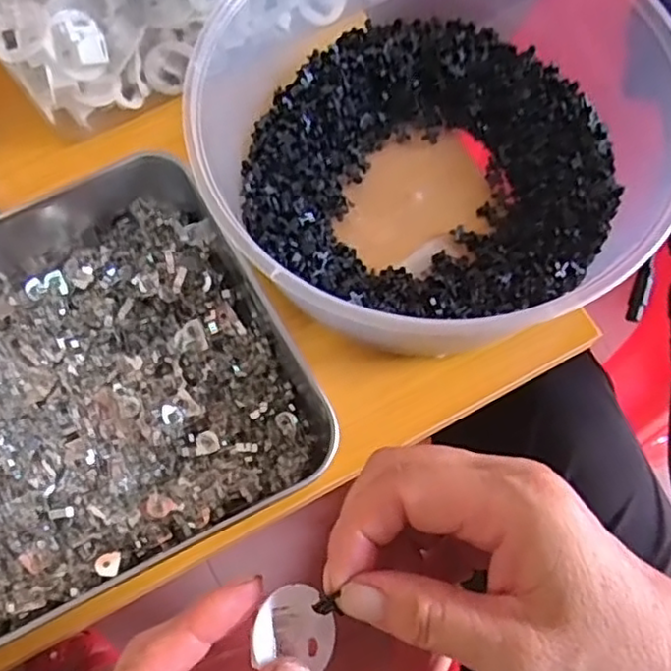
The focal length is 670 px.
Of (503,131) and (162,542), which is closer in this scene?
(162,542)

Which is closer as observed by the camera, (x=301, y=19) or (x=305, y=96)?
(x=305, y=96)

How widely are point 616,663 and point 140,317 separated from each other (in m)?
0.284

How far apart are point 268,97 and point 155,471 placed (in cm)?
22.7

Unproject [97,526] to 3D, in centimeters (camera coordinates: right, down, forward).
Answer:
(-12.1, 9.6, 32.3)

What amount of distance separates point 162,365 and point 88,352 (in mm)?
42

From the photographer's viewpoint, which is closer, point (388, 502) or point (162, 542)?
point (388, 502)

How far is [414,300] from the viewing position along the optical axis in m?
0.368

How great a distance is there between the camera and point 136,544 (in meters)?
0.317

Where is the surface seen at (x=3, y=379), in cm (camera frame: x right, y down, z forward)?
(-18.2, 2.5, 35.9)

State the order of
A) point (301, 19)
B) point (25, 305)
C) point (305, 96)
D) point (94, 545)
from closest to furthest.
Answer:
1. point (94, 545)
2. point (25, 305)
3. point (305, 96)
4. point (301, 19)

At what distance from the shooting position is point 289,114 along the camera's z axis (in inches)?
16.18

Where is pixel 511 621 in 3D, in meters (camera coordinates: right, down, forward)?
(0.051, 0.083, 0.187)

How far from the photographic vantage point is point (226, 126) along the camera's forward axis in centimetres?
37.9

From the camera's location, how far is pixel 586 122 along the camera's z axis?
40.4 cm

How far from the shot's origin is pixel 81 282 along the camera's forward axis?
377mm

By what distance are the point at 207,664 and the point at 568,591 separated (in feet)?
0.420

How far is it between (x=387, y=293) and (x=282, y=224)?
0.069m

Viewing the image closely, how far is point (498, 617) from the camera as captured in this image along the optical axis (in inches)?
7.41

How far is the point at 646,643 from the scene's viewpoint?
186mm

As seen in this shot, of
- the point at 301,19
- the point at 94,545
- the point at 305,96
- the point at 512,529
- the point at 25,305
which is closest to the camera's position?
the point at 512,529

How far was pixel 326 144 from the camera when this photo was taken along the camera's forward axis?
411mm

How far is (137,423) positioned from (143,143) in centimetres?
18.6
